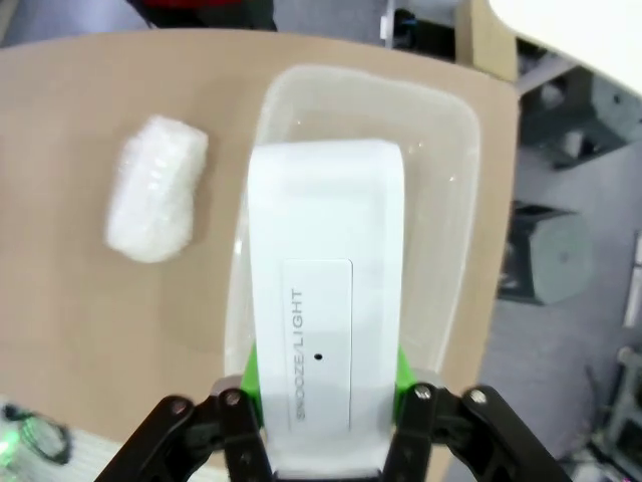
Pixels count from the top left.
<question>How far is the tub seen at (441, 160) from the clock seen at (323, 302)?</question>
<answer>About 32.9 centimeters.</answer>
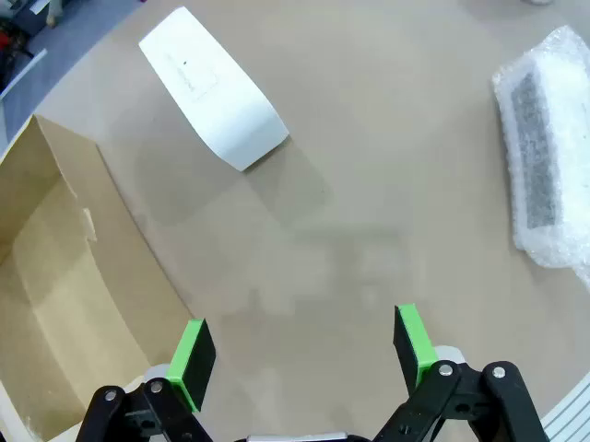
<question>How far is the bare white clock seen at (213, 88) from the spot at (536, 15)?</question>
<answer>About 33.7 centimeters.</answer>
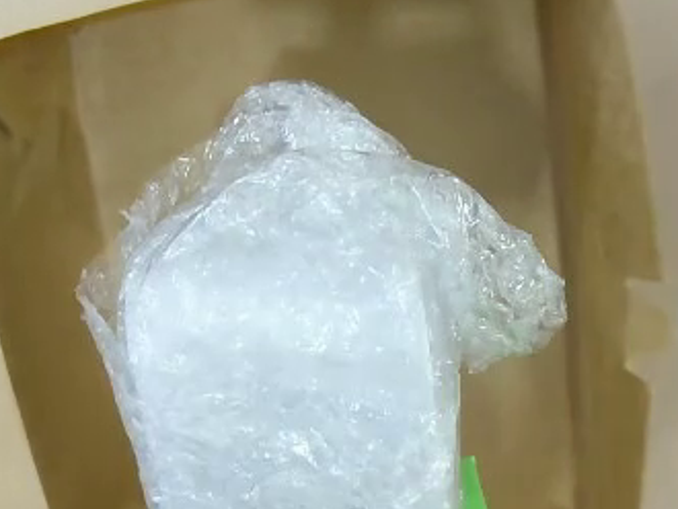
<question>How far is the box floor seen at (140, 124) from the spot at (245, 243)?</question>
<answer>About 18.5 centimeters.</answer>
